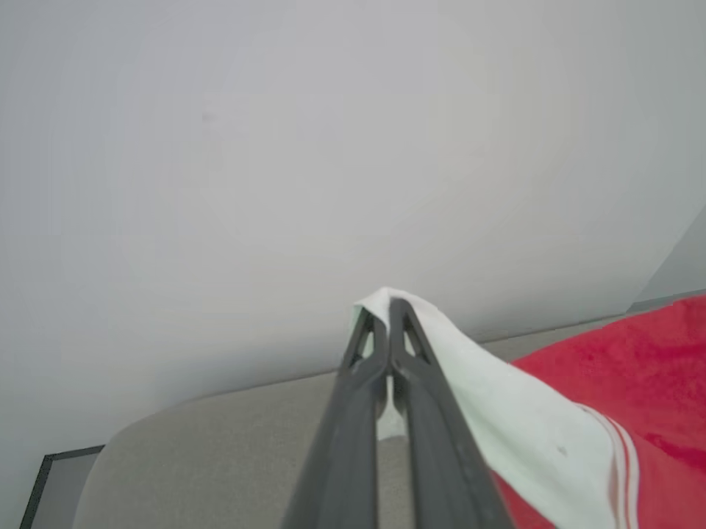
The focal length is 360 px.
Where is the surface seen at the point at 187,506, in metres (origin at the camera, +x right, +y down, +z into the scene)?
(-0.184, 0.271, 0.419)

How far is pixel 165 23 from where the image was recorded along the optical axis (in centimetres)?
29.1

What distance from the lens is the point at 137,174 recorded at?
0.379 m

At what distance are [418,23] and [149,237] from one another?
365 mm

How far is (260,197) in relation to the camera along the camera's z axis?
0.411m

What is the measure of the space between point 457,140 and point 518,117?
72mm

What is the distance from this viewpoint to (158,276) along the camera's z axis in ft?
1.537

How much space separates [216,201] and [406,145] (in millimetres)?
217

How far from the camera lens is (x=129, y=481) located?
44.6 cm

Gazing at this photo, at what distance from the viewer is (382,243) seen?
1.577ft

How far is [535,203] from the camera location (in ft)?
1.517

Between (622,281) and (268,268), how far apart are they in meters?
0.616

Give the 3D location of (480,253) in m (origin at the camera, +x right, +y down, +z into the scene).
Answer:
(0.187, -0.016, 0.515)

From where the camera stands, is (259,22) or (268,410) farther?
(268,410)

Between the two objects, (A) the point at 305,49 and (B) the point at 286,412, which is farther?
(B) the point at 286,412

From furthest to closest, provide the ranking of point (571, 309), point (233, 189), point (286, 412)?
point (571, 309) → point (286, 412) → point (233, 189)

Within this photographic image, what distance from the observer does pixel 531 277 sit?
56.8cm
